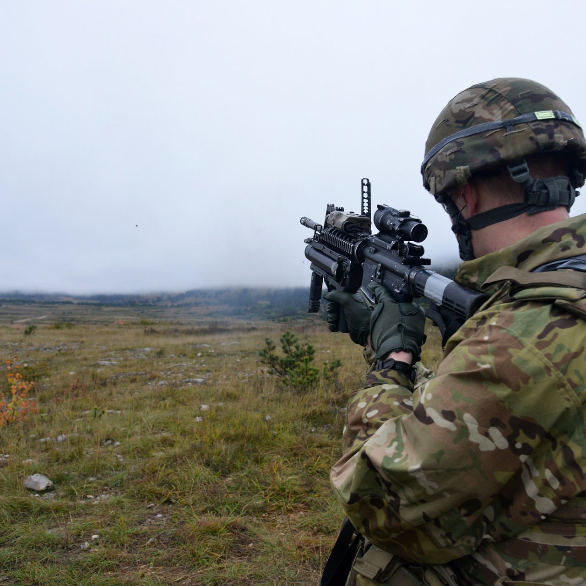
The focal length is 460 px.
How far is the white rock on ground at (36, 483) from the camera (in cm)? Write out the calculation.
Edge pixels: (24, 479), (51, 486)
Physical size ≈ 27.0 cm
Apparent size = √((51 - 24)² + (486 - 479)²) = 28 px
Depth = focal length · physical size / apparent size = 460 · 27.0 / 28 = 443.6 cm
